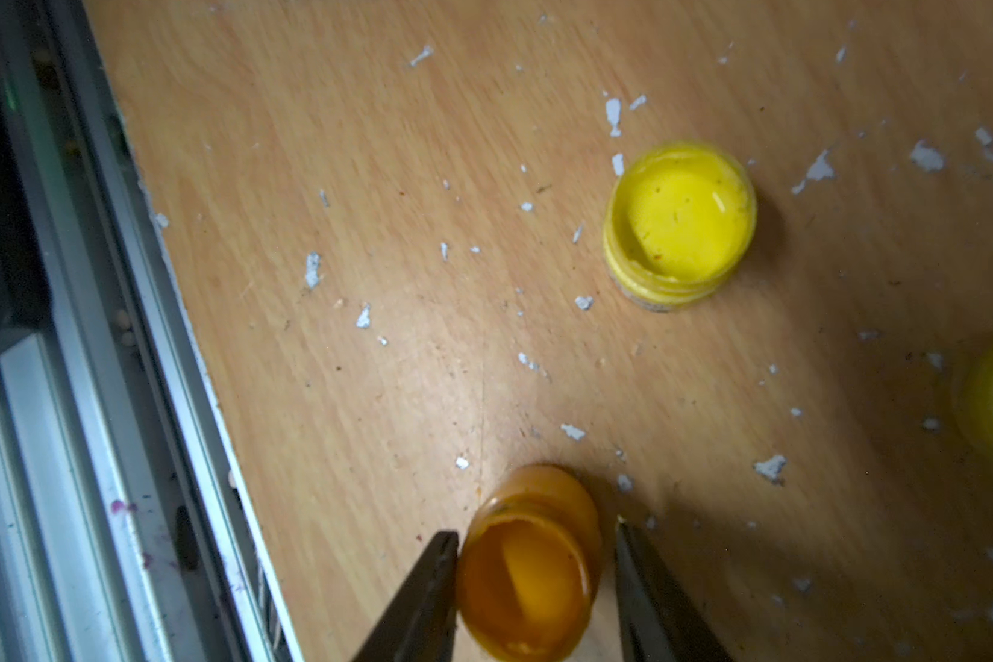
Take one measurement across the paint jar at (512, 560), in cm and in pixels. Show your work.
Actual span ≈ 3.0 cm
Opposite edges: (462, 547), (598, 583)
Span in the image = √((598 - 462)² + (583 - 547)²) = 141 px
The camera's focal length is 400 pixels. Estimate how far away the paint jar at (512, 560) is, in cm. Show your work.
Depth = focal length × actual span / span in the image = 400 × 3.0 / 141 = 8.5 cm
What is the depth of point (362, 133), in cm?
14.0
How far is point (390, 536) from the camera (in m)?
0.128
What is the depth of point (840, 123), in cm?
11.2
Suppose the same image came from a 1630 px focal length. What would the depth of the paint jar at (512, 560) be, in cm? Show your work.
Depth = focal length × actual span / span in the image = 1630 × 3.0 / 141 = 34.7 cm
